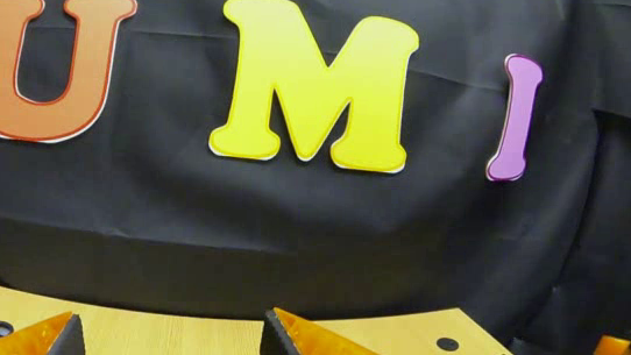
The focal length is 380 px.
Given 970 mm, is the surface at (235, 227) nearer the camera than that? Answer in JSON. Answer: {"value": true}
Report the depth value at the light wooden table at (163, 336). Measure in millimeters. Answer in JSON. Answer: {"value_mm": 519}
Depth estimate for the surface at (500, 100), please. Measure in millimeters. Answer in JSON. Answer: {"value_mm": 680}
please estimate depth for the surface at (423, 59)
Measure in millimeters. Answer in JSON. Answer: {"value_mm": 606}
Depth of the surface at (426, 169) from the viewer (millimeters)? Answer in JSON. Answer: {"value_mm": 656}
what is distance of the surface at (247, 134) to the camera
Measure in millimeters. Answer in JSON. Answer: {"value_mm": 544}
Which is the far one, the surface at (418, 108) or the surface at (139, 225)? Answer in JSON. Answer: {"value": "surface at (418, 108)"}
